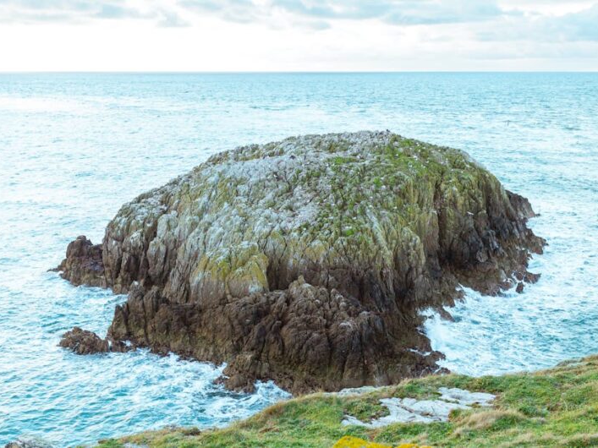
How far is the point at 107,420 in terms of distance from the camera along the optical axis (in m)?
29.1

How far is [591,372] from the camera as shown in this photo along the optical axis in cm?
2531

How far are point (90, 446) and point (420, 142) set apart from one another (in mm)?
37460

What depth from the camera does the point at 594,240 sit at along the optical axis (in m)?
53.4

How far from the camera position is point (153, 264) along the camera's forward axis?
41571 mm

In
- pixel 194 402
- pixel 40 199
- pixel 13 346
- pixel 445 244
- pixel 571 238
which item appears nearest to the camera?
pixel 194 402

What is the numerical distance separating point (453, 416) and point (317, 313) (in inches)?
471

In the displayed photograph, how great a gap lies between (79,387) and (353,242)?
17.1 m

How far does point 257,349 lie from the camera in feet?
107

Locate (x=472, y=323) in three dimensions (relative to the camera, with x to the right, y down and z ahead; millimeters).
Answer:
(10334, 5921, 37800)

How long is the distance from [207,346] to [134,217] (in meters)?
14.2

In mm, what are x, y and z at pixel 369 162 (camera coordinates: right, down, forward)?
(5124, -4475, 46338)

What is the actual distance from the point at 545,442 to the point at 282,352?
1604 cm

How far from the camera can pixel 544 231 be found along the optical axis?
2174 inches

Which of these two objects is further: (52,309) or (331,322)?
(52,309)

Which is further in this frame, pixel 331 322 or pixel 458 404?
pixel 331 322

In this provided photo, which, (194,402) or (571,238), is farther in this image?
(571,238)

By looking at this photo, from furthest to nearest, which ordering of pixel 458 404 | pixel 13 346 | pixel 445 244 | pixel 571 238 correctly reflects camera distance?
1. pixel 571 238
2. pixel 445 244
3. pixel 13 346
4. pixel 458 404

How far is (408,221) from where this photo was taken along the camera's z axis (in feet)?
136

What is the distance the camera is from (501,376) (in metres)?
26.2

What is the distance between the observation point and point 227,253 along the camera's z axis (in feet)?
123

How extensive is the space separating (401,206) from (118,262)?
19610mm

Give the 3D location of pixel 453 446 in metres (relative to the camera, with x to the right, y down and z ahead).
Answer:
(4.72, 6.79, 19.33)
